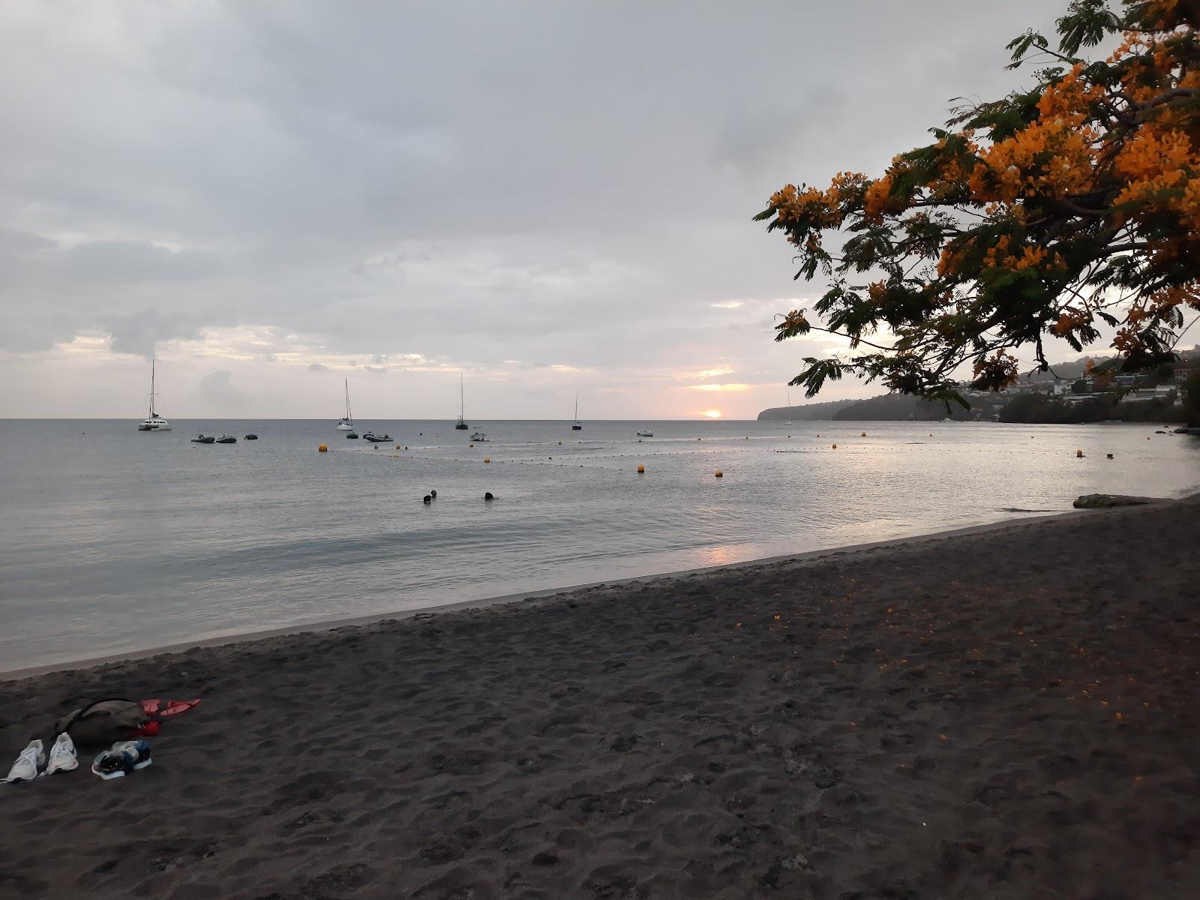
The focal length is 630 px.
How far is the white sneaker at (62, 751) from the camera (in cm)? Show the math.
Edges: (62, 732), (62, 773)
True size across the view ≈ 35.6 cm
Size in pixels = 773 − 732 = 41 px
Depth = focal length × true size ÷ size in pixels = 630 × 35.6 ÷ 41 = 547.0 cm
